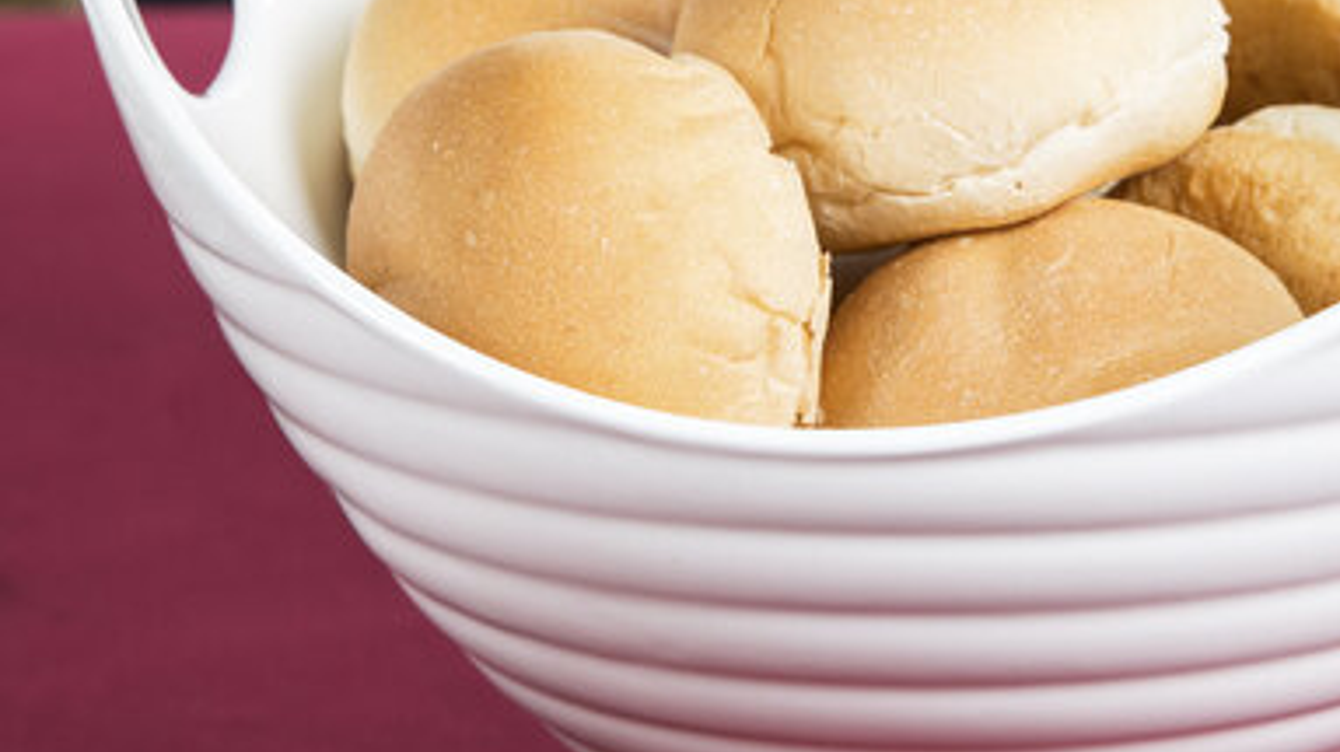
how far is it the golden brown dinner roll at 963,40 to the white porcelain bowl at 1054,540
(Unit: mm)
Around 89 mm.
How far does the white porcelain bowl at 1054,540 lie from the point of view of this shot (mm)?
Around 604 mm.
